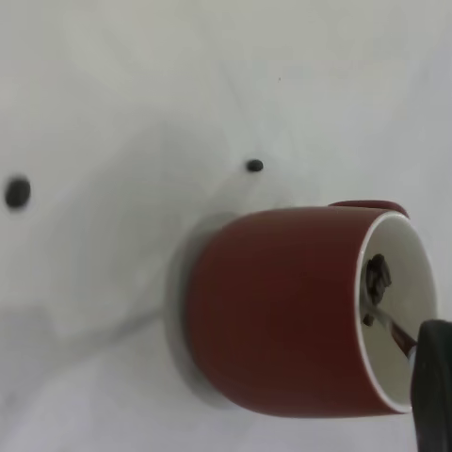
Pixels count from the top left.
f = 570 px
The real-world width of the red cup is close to 4 in.
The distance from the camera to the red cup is 8 in.
